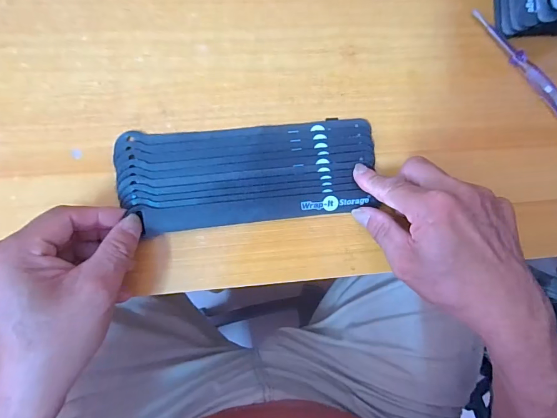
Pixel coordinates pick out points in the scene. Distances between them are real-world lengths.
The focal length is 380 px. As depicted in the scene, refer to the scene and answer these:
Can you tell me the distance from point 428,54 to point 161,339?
0.39 meters

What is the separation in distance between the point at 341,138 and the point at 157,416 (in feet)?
1.00

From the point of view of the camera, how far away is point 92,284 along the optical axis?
24.7 cm

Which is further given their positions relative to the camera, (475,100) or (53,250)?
(475,100)

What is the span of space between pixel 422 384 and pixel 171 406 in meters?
0.24

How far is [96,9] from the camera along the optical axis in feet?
1.00

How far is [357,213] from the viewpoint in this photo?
302 mm

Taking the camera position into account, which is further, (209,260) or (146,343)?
(146,343)

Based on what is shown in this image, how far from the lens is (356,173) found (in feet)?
0.98

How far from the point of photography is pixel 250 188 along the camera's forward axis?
1.002 ft

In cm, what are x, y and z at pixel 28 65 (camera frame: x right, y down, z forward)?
(-18.8, -10.9, 30.1)

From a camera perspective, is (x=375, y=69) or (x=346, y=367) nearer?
(x=375, y=69)

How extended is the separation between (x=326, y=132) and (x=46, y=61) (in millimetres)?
220

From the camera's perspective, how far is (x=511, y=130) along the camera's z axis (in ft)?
1.05

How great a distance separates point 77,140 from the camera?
11.91 inches

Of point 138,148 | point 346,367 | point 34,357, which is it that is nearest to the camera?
point 34,357

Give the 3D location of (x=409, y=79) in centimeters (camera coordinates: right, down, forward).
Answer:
(11.2, -11.0, 31.3)

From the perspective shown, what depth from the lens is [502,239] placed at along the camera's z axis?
244mm

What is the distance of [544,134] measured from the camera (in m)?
0.32

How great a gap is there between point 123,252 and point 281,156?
5.32 inches

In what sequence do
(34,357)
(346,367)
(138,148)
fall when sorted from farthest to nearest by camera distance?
(346,367) > (138,148) > (34,357)

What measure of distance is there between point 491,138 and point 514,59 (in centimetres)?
7.0

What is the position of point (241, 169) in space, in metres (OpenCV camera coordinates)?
(-0.029, -0.032, 0.304)
